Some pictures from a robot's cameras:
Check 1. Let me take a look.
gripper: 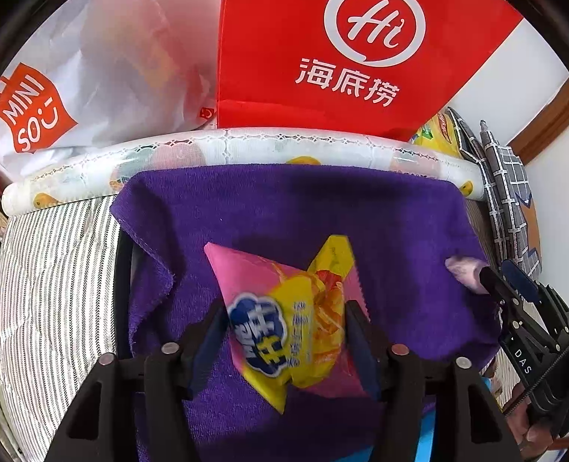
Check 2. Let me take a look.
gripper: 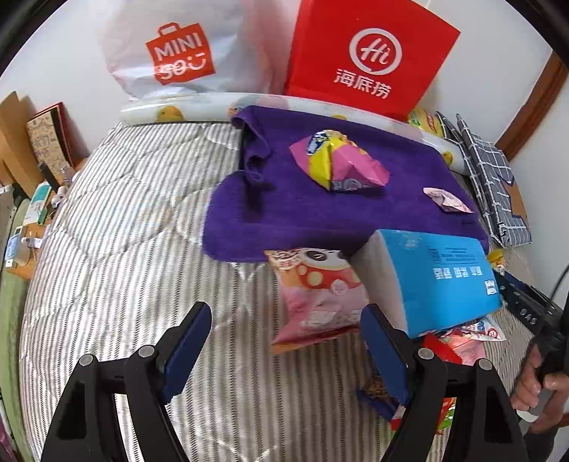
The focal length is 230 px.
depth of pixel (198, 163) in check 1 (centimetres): 15
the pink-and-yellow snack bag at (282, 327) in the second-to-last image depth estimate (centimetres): 9
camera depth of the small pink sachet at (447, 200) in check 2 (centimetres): 26
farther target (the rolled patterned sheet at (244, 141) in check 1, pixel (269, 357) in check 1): rolled patterned sheet at (244, 141) in check 1
